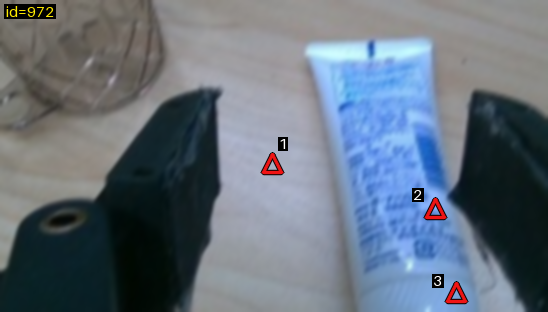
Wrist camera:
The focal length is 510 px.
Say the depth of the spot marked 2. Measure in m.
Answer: Roughly 0.169 m
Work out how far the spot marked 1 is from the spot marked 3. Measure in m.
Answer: Roughly 0.099 m
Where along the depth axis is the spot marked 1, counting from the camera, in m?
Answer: Roughly 0.225 m
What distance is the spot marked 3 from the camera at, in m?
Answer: Roughly 0.153 m
